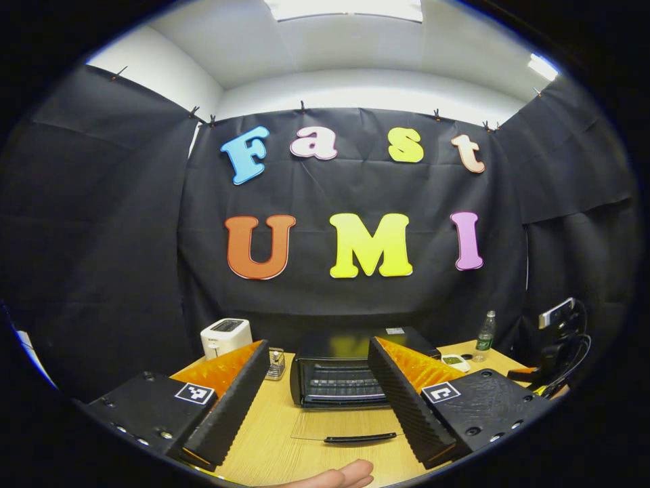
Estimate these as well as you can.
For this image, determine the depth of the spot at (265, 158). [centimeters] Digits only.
92.5
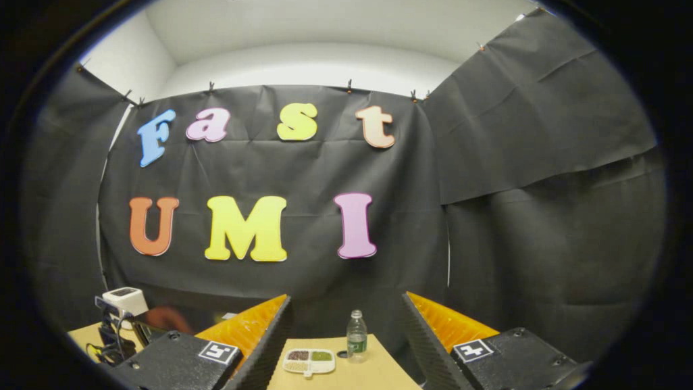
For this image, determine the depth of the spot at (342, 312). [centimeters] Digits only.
78.7
